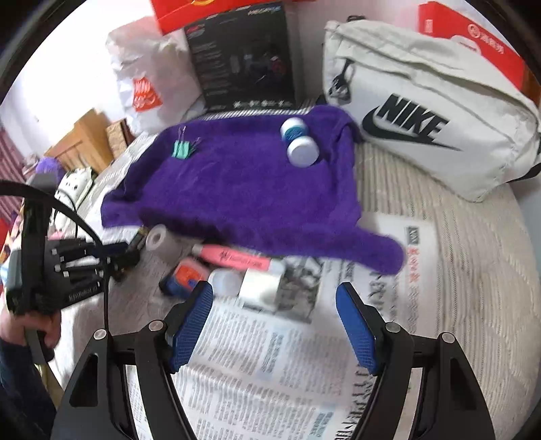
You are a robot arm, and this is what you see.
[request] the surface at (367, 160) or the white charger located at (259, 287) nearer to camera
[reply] the white charger located at (259, 287)
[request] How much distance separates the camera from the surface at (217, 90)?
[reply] 36.3 cm
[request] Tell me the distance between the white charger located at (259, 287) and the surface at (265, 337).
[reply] 4.4 cm
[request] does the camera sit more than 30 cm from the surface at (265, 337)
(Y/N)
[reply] N
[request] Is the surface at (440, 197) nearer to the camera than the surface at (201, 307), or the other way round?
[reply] the surface at (201, 307)
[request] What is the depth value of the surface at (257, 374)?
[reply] 13.4 cm
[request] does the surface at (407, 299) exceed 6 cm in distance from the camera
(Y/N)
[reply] Y
